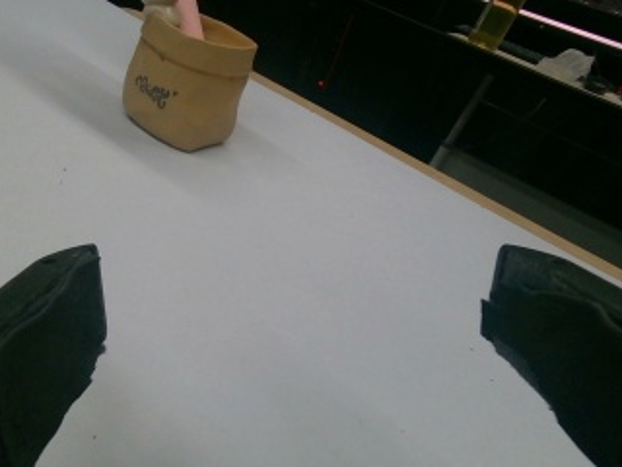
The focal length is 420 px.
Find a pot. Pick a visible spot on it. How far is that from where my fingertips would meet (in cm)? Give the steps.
Where the fingertips would meet: at (292, 258), depth ≈ 11.2 cm
Pot: at (185, 82), depth ≈ 27.1 cm
Ahead = object depth - fingertip depth = 27.1 - 11.2 = 15.9 cm
Right of the fingertips ≈ -5.6 cm
Down from the fingertips ≈ -10.3 cm
Total distance = sqrt(ahead^2 + right^2 + down^2) = sqrt(15.9^2 + (-5.6)^2 + (-10.3)^2) = 19.8 cm
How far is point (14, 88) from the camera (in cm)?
29.7
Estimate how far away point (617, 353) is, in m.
0.061
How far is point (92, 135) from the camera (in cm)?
27.8
